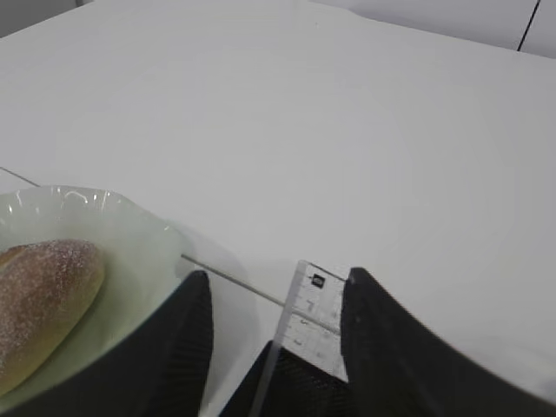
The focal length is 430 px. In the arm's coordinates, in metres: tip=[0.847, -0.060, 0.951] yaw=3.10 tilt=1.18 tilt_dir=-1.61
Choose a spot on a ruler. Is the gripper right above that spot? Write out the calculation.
Ruler: pixel (313, 316)
Where the gripper would land: (270, 408)
Offset right in the picture: about 0.017 m
Offset up in the picture: about 0.016 m
Picture right, in the arm's axes = (cos(yaw), sin(yaw)) = (cos(3.10), sin(3.10)) = (-0.999, 0.042)
Picture up, in the arm's axes = (-sin(yaw), cos(yaw)) = (-0.042, -0.999)
Move = offset right * picture right + offset up * picture up = 0.017 * (-0.999, 0.042) + 0.016 * (-0.042, -0.999) = (-0.018, -0.015) m
Target = tip + move = (0.847, -0.060) + (-0.018, -0.015) = (0.829, -0.075) m
Distance to move = sqrt((-0.018)^2 + (-0.015)^2) = 0.023 m
Lined up (within 0.02 m)? 0.023 >= 0.02, so no
